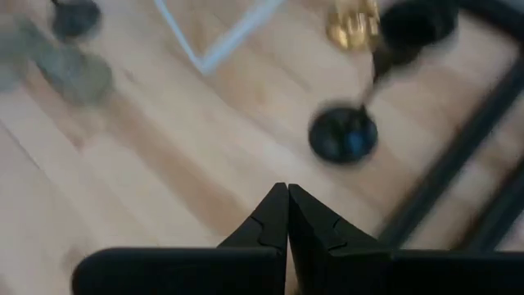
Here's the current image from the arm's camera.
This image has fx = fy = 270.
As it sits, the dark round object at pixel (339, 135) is 1.9 cm tall.
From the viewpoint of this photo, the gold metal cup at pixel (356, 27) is 29.5 cm away.
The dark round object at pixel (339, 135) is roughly 6.8 cm across.
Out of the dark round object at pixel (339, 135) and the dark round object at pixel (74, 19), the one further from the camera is the dark round object at pixel (74, 19).
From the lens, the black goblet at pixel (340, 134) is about 26.0 cm away.
